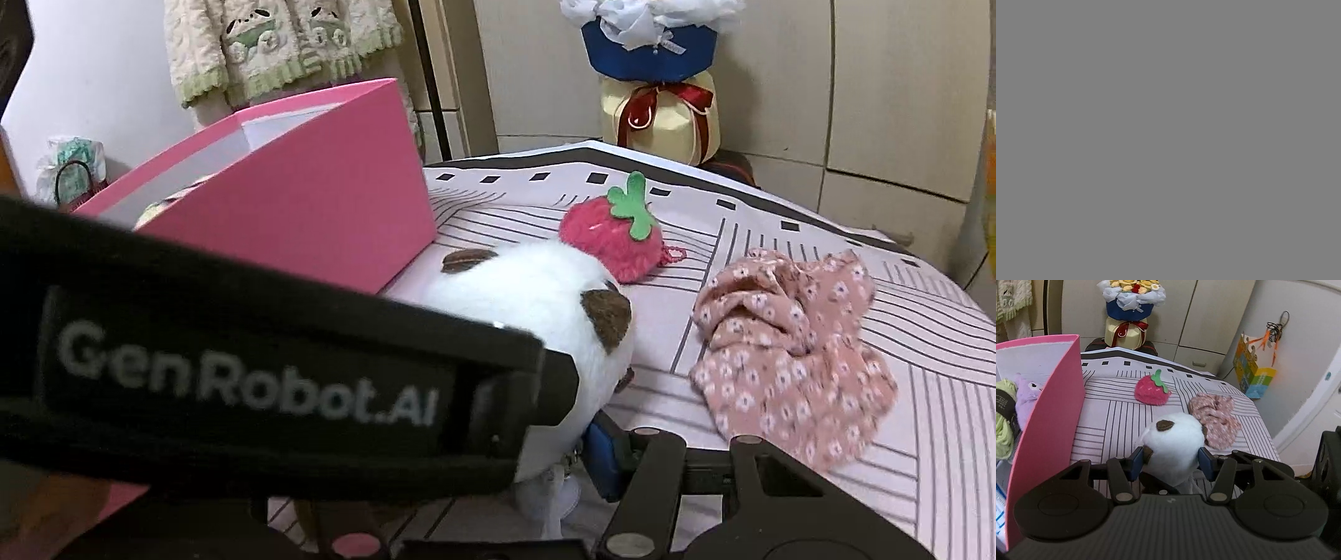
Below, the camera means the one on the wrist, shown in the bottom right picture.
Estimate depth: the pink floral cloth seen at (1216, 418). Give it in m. 0.238 m.
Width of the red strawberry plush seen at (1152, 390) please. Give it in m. 0.056 m
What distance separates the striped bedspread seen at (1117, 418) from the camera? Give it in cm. The striped bedspread seen at (1117, 418) sits about 24.0 cm away.
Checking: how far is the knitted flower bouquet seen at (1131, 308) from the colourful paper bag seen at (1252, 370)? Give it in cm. ~52.4 cm
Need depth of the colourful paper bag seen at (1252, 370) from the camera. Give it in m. Estimated at 0.574 m.
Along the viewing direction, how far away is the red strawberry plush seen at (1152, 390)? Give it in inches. Around 10.2 in.
